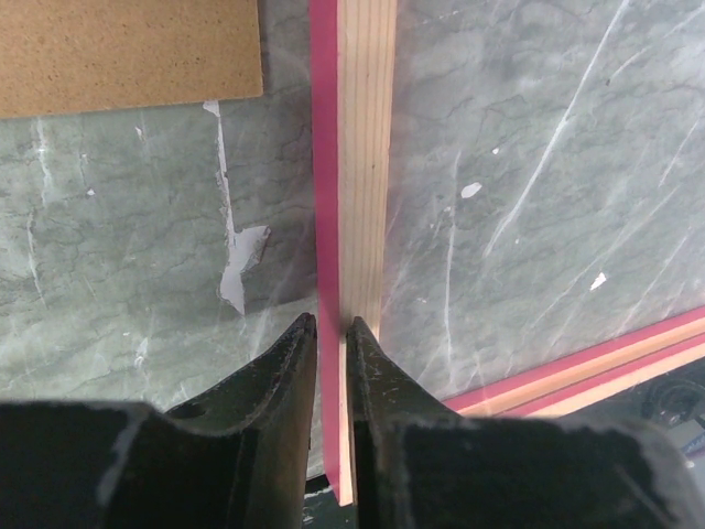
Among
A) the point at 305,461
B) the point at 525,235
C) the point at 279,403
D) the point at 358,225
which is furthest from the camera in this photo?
the point at 525,235

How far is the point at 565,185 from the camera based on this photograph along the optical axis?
188mm

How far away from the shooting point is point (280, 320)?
16.3 cm

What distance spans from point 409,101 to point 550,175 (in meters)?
0.07

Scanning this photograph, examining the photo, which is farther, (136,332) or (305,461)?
(136,332)

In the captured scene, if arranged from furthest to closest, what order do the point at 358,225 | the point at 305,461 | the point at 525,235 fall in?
the point at 525,235
the point at 358,225
the point at 305,461

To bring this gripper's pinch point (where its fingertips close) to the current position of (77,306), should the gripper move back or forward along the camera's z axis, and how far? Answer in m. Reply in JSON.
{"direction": "back", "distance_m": 0.018}

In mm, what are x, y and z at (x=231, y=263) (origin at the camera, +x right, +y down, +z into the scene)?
(-37, 0, 144)

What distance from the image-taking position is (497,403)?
23.9cm

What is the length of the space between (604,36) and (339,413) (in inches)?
6.32

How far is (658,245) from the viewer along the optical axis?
0.24m

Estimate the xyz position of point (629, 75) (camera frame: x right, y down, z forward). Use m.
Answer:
(0.101, -0.069, 0.172)

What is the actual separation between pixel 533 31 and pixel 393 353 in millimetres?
126

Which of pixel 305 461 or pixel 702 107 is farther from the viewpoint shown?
pixel 702 107

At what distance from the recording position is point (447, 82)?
0.468ft

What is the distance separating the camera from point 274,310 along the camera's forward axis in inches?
6.31

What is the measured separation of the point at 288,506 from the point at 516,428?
70 mm

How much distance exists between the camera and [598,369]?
26.1cm

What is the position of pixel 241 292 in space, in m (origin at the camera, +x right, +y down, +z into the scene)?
(-0.035, 0.009, 0.151)

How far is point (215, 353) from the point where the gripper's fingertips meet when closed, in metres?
0.04

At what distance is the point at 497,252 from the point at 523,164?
0.121 feet

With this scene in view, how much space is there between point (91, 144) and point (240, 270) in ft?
0.18

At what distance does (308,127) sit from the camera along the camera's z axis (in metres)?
0.13

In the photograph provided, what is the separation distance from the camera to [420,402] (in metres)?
0.08

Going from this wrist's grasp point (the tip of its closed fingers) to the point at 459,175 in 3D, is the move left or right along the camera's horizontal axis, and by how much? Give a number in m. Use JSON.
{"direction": "right", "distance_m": 0.044}

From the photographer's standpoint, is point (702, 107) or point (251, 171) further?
point (702, 107)

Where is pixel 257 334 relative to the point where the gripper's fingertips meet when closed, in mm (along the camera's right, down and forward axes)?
(-26, 6, 13)
